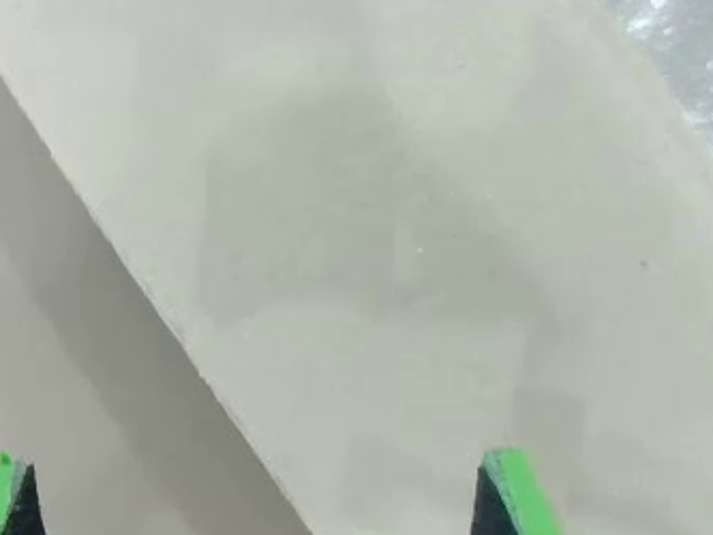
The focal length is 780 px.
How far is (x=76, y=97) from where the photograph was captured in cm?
19.0

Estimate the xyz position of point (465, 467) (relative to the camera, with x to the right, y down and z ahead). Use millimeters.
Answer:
(26, 46, 174)

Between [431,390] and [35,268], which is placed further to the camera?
[35,268]

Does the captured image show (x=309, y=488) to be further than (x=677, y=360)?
Yes

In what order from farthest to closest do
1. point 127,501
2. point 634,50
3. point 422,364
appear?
1. point 127,501
2. point 422,364
3. point 634,50

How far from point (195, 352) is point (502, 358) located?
0.249ft

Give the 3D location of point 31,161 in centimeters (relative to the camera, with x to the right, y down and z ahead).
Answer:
(-11.1, -3.7, 24.8)

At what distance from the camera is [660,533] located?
162 mm

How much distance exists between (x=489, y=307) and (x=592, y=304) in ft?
0.07

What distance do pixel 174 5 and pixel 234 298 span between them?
2.88 inches

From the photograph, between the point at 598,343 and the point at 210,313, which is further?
the point at 210,313

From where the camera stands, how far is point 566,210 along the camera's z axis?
159mm

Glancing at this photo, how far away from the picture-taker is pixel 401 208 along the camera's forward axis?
0.17 meters

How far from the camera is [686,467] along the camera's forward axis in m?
0.16

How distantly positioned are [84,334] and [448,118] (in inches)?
5.75

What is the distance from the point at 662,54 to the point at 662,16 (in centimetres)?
1.5

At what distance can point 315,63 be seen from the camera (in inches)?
6.70

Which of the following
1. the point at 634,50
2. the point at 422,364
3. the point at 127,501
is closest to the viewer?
the point at 634,50

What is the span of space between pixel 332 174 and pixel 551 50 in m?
0.06

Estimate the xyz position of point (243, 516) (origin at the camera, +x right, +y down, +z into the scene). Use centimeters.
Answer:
(-3.5, 8.1, 24.1)

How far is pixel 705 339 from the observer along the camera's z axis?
15.3 cm

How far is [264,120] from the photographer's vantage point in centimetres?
17.6

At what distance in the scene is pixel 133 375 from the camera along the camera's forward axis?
24.4cm
